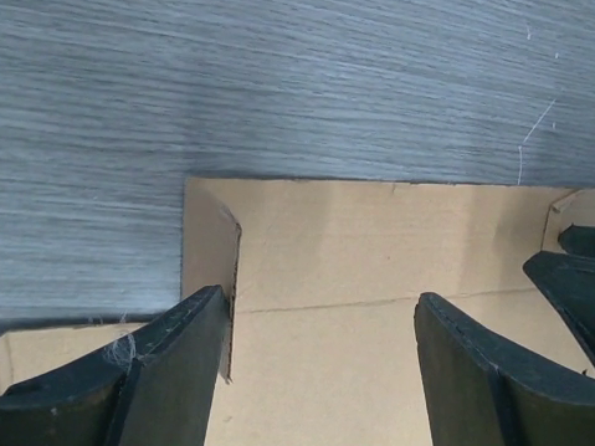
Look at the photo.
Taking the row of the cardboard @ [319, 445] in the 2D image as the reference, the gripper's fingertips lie above it.
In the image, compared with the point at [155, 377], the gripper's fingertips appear higher.
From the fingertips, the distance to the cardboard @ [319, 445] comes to 5.4 in.
